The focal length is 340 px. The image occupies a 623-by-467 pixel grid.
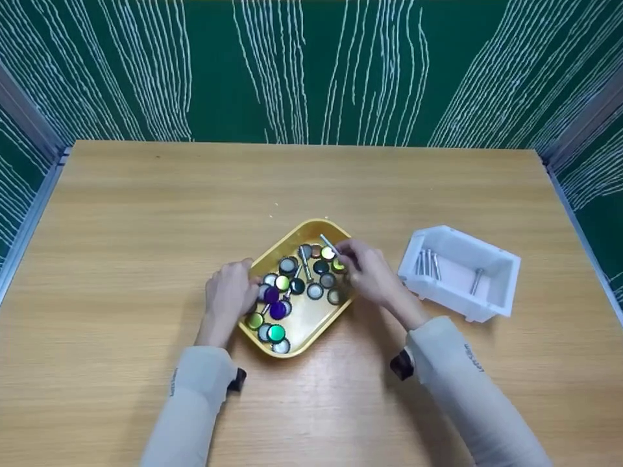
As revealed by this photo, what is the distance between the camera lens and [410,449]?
50.1 cm

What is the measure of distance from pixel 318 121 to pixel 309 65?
0.14m

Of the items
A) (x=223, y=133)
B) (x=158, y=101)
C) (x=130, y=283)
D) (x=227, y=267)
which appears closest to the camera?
(x=227, y=267)

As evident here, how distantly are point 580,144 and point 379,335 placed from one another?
0.67 m

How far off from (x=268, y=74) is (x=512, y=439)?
2.189ft

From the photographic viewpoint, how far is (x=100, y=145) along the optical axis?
2.564ft

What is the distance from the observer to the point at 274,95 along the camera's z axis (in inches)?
27.66

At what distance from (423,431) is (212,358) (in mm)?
337

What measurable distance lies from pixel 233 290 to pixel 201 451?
0.21m

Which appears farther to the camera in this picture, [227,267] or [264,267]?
[264,267]

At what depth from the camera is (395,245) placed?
702 mm

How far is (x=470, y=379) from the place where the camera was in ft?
1.28

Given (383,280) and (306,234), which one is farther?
(306,234)

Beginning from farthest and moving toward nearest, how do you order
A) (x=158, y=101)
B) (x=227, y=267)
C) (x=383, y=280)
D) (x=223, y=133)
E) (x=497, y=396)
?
(x=223, y=133) → (x=158, y=101) → (x=227, y=267) → (x=383, y=280) → (x=497, y=396)

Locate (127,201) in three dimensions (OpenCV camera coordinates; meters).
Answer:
(-0.372, -0.065, 0.692)

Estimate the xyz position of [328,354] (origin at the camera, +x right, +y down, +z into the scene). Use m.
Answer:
(0.028, 0.201, 0.566)

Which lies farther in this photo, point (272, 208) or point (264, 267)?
point (272, 208)

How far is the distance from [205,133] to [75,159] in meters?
0.29

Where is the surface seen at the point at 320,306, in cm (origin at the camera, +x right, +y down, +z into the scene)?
(1.7, 13.0, 60.9)

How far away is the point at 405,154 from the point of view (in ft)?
2.69

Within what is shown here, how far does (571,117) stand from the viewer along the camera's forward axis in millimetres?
776

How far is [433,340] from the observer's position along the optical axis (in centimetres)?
42.6

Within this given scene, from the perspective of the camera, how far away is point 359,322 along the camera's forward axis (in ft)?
1.97
